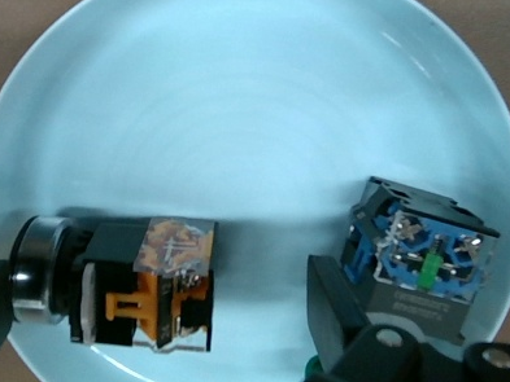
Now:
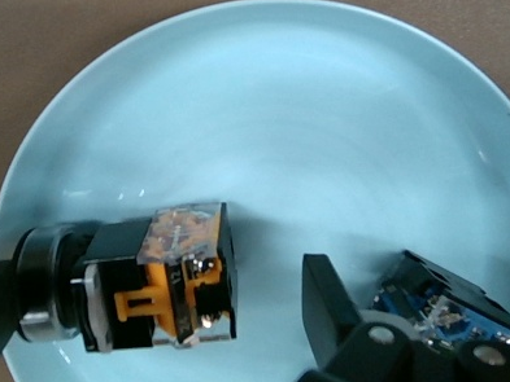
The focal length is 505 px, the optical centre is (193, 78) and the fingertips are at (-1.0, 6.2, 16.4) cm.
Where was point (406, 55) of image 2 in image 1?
out of view
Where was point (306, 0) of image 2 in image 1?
out of view
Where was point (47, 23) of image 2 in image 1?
out of view
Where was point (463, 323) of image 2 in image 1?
[424, 232]
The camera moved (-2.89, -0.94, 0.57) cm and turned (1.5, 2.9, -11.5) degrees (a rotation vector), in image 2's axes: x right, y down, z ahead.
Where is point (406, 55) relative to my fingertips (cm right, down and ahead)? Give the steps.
Same point in image 1: out of view, so can't triangulate
Depth ≈ 15.8 cm
Right of the camera = (x - centre x) · depth / focal length = (406 - 193) · 15.8 / 505 = 6.7 cm
Down from the camera = (y - centre y) · depth / focal length = (55 - 78) · 15.8 / 505 = -0.7 cm
Offset = (right, down, depth) - fingertips = (6.7, -0.7, 15.8) - (-1.0, 6.2, 16.4) = (7.7, -6.9, -0.6) cm
Would the fingertips close on that exact spot? no
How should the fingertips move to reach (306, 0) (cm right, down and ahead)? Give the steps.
Same point in image 1: out of view, so can't triangulate
Depth ≈ 14.7 cm
Right of the camera = (x - centre x) · depth / focal length = (306 - 193) · 14.7 / 505 = 3.3 cm
Down from the camera = (y - centre y) · depth / focal length = (0 - 78) · 14.7 / 505 = -2.3 cm
Offset = (right, down, depth) - fingertips = (3.3, -2.3, 14.7) - (-1.0, 6.2, 16.4) = (4.3, -8.5, -1.7) cm
Would the fingertips close on that exact spot? no
